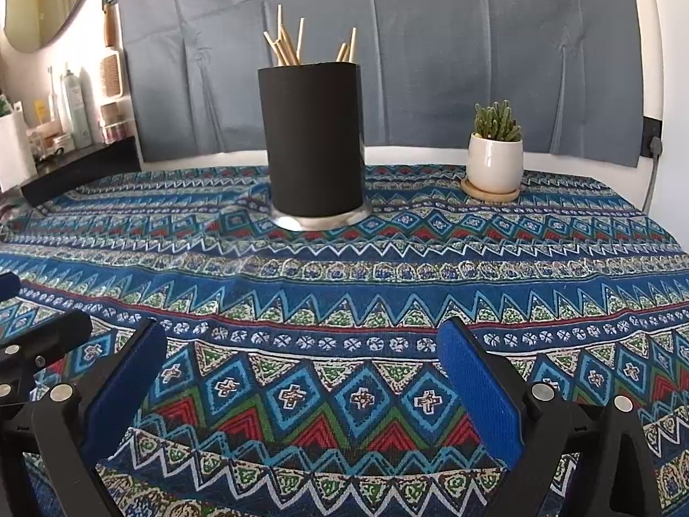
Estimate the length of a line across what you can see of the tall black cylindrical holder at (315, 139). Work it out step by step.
Real size ≈ 9.8 cm
Opposite edges: (267, 150), (362, 143)
Apparent size = √((362 - 267)² + (150 - 143)²) = 95 px
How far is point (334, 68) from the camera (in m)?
0.29
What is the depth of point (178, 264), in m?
0.30
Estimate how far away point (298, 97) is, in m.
0.30
